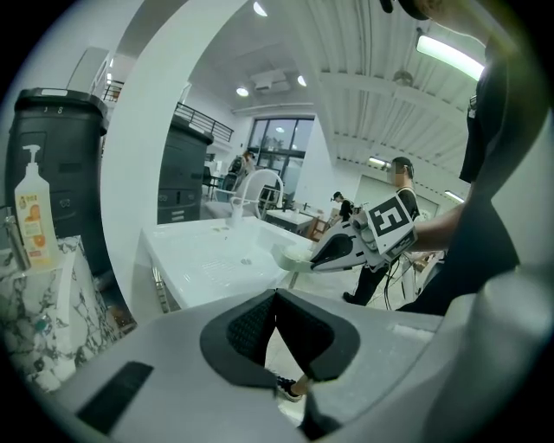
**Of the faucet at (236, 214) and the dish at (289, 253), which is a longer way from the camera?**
faucet

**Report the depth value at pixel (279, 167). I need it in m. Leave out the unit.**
5.81

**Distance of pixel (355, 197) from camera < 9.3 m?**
yep

